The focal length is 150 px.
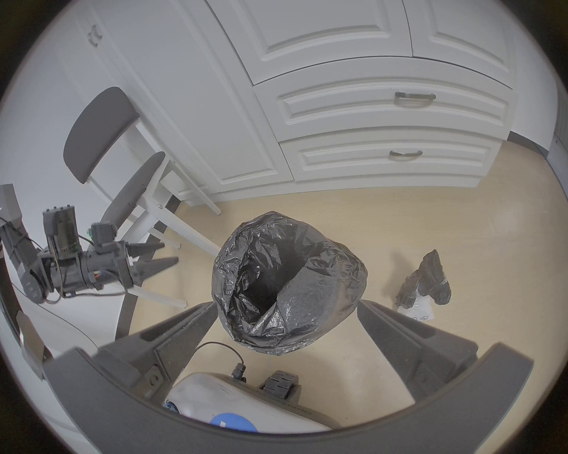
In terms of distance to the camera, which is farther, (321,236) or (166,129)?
(166,129)

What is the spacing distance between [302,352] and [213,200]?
33.40 inches

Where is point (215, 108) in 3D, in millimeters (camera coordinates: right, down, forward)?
(-209, -363, 369)

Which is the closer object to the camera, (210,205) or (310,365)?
(310,365)

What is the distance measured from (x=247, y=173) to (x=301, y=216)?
11.33 inches

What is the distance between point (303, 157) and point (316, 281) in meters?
0.425

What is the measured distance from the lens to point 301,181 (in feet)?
1.982

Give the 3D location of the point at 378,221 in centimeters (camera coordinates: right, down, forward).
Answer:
(32.2, -2.0, 47.3)

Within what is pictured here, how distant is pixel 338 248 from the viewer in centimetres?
25.1

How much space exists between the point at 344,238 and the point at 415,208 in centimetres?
29.1

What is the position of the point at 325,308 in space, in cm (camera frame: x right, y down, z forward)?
(5.6, 11.0, 19.1)

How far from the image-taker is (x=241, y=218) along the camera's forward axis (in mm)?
717

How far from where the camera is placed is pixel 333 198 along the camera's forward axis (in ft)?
1.937

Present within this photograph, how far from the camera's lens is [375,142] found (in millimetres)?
380

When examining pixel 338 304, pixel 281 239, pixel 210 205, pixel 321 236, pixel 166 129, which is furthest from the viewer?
pixel 210 205

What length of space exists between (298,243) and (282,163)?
1.179 ft

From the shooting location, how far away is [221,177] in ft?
2.156

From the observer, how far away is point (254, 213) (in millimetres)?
704

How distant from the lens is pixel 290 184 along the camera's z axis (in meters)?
0.629

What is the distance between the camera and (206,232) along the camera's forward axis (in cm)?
76.6

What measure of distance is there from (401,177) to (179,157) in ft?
3.007

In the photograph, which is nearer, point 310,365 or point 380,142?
point 310,365

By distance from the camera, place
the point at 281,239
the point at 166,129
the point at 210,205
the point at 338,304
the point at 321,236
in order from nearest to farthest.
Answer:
the point at 338,304, the point at 321,236, the point at 281,239, the point at 166,129, the point at 210,205
